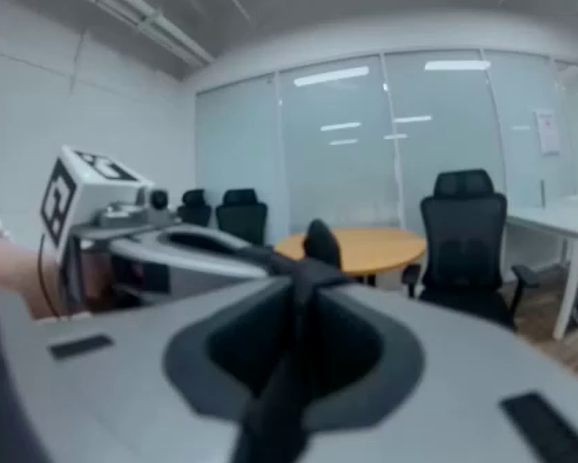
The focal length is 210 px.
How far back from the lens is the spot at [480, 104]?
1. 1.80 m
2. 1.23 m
2
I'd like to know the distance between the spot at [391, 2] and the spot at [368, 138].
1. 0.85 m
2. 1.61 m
2
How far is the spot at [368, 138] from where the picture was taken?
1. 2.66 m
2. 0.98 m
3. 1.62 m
3
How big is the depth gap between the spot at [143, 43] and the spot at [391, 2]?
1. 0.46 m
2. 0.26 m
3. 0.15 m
2
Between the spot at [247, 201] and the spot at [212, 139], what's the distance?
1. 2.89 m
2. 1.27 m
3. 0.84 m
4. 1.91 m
3
